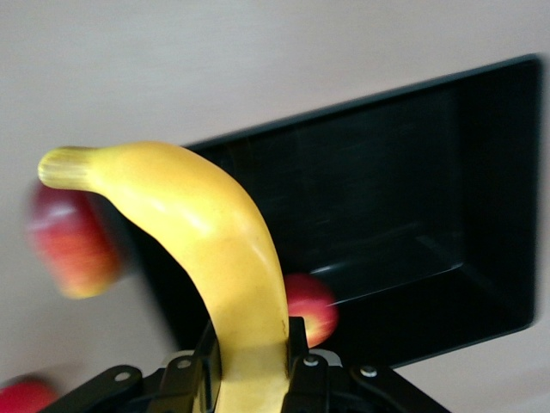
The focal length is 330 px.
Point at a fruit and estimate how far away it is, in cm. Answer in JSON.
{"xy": [310, 298], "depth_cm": 33.1}
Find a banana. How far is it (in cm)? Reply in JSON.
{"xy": [174, 194], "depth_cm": 12.7}
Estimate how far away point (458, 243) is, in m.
0.38
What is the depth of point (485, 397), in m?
0.48
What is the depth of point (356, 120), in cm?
32.1
